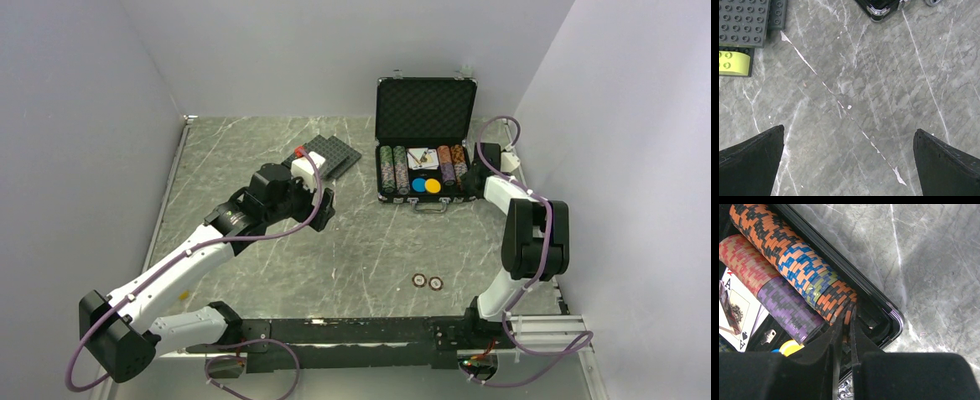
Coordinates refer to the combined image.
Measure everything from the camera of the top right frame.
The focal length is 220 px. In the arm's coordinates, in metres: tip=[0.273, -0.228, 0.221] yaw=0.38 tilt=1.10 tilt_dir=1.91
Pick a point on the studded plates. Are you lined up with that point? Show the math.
Studded plates: at (722, 12)
Where the gripper would land if lowered vertically: (844, 144)
Error right in the image ≈ -0.185 m
Error up in the image ≈ 0.188 m
Image right, in the arm's axes = (cos(yaw), sin(yaw)) = (cos(0.38), sin(0.38)) = (0.929, 0.371)
Image up, in the arm's axes = (-sin(yaw), cos(yaw)) = (-0.371, 0.929)
Move = error right * image right + error up * image up = -0.185 * (0.929, 0.371) + 0.188 * (-0.371, 0.929) = (-0.242, 0.106) m
Target = tip + move = (0.273, -0.228) + (-0.242, 0.106) = (0.031, -0.122) m
Length of the move = sqrt((-0.242)^2 + 0.106^2) = 0.264 m
Lined up (within 0.02 m)? 0.264 >= 0.02, so no
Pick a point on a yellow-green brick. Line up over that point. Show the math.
Yellow-green brick: at (731, 63)
Where the gripper would land if lowered vertically: (844, 144)
Error right in the image ≈ -0.174 m
Error up in the image ≈ 0.117 m
Image right, in the arm's axes = (cos(yaw), sin(yaw)) = (cos(0.38), sin(0.38)) = (0.929, 0.371)
Image up, in the arm's axes = (-sin(yaw), cos(yaw)) = (-0.371, 0.929)
Move = error right * image right + error up * image up = -0.174 * (0.929, 0.371) + 0.117 * (-0.371, 0.929) = (-0.205, 0.044) m
Target = tip + move = (0.273, -0.228) + (-0.205, 0.044) = (0.068, -0.184) m
Length of the move = sqrt((-0.205)^2 + 0.044^2) = 0.210 m
Lined up before moving (within 0.02 m)? 0.210 >= 0.02, so no
